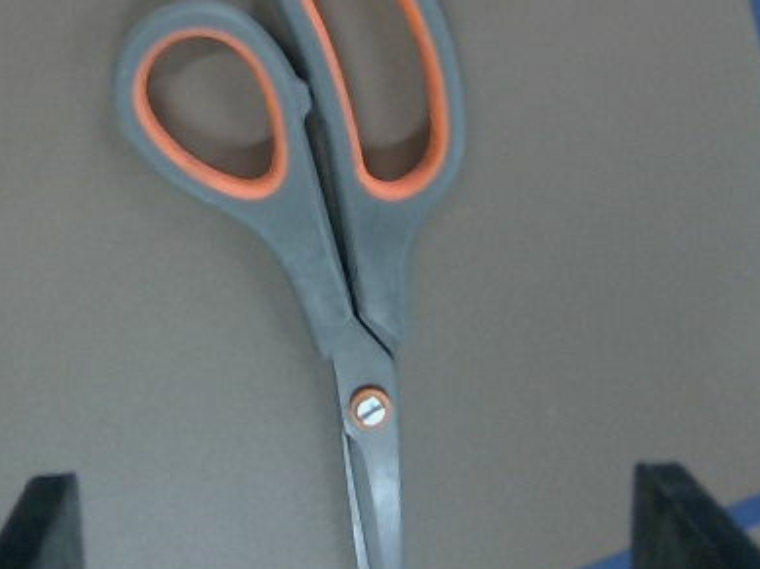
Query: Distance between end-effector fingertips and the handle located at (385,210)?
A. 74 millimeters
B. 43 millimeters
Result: A.
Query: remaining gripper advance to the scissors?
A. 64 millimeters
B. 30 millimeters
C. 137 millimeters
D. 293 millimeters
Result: A.
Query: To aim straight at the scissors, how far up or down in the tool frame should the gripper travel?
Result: Up by 19 millimeters.
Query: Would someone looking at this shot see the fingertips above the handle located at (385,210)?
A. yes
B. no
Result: B.
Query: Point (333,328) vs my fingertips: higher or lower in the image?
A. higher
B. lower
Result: A.
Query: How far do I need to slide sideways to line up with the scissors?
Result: Right by 5 millimeters.
